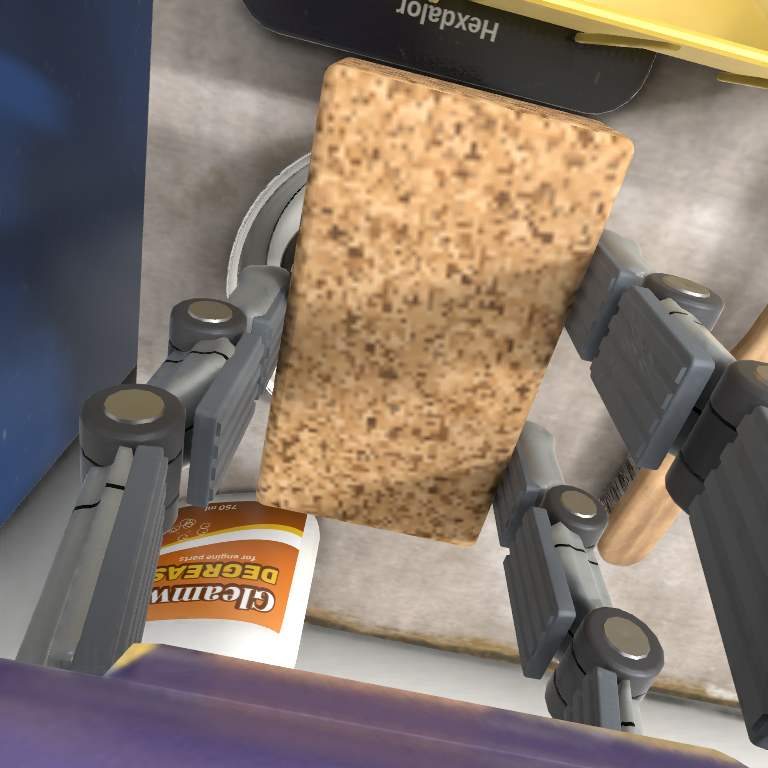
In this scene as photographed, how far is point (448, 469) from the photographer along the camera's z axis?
6.37 inches

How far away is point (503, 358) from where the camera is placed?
0.478 feet

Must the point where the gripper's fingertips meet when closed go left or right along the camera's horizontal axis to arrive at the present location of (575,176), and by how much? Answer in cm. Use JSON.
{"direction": "right", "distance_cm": 3.1}

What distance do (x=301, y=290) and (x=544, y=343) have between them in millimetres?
55

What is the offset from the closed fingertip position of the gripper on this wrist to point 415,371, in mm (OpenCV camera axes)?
(1, 0, 1)

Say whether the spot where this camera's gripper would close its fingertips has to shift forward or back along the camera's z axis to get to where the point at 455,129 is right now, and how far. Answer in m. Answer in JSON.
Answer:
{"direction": "back", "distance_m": 0.025}

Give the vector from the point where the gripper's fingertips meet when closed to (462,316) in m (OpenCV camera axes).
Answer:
(0.011, -0.012, -0.006)

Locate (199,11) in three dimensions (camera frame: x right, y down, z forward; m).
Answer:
(-0.078, -0.158, 0.270)

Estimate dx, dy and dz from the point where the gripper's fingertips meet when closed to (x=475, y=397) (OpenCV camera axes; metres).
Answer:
(0.015, 0.006, 0.004)

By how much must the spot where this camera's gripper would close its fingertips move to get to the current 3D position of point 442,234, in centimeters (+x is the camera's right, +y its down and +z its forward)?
(0.6, -2.8, -1.5)

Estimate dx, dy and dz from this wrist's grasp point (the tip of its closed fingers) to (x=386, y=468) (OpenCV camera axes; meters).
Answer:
(-0.006, 0.024, 0.016)

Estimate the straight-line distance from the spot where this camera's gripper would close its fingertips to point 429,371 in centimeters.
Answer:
0.5

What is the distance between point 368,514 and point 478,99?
0.104 meters

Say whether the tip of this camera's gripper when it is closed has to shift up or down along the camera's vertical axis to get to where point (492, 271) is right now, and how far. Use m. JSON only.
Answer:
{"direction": "up", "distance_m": 0.021}

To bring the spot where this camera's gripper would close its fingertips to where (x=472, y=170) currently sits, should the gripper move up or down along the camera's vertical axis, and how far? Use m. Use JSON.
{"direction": "up", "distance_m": 0.040}

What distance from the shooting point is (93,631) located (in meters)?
0.064

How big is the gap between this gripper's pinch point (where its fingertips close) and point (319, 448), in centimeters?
3.2

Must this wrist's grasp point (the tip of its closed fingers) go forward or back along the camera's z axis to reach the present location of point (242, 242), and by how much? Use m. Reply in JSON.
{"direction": "forward", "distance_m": 0.131}

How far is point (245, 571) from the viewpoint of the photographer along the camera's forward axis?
33.4cm

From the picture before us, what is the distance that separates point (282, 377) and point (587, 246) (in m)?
0.074
